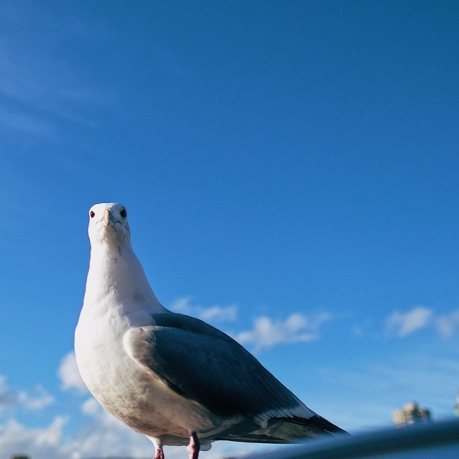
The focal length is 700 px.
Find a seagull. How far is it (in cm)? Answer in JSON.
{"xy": [173, 362], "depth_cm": 86.3}
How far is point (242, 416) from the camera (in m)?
0.905
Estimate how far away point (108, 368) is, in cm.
86.7
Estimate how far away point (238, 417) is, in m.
0.903
